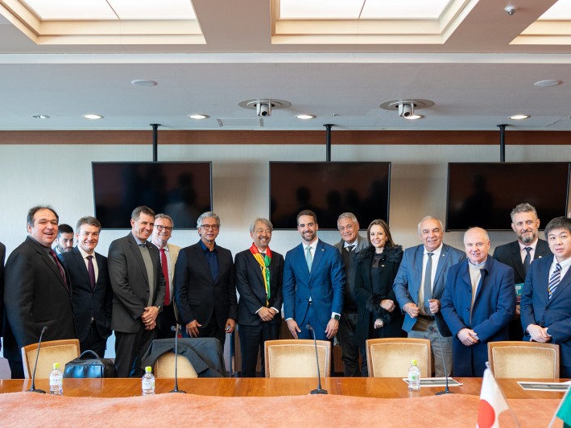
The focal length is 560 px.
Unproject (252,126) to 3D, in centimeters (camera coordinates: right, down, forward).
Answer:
(-39, -104, 670)

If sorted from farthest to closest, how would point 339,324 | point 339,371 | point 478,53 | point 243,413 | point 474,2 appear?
point 339,371, point 339,324, point 478,53, point 474,2, point 243,413

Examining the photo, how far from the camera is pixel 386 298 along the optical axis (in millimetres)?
4896

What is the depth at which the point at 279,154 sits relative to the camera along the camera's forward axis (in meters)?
7.10

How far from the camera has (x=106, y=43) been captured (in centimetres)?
378

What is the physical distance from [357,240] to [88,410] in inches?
136

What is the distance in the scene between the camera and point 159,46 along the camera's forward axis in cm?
383

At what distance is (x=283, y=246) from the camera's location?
707 centimetres

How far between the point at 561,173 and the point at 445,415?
496 centimetres

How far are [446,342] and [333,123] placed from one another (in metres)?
2.91

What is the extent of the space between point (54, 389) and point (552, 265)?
3327 millimetres

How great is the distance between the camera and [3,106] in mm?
5420

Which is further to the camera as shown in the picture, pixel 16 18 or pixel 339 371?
pixel 339 371

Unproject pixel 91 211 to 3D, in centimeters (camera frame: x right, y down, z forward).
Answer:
(-244, -4, 700)

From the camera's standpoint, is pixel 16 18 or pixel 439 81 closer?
pixel 16 18

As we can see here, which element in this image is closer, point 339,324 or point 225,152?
point 339,324

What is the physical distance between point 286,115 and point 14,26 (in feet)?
9.75

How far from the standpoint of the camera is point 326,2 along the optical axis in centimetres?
367

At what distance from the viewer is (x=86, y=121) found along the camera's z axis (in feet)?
20.6

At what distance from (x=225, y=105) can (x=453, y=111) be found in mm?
2275

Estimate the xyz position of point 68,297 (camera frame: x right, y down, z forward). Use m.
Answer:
(-1.63, 0.63, 4.18)

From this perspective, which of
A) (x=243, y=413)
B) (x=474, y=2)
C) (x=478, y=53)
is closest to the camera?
(x=243, y=413)

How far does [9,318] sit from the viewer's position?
3.89 m
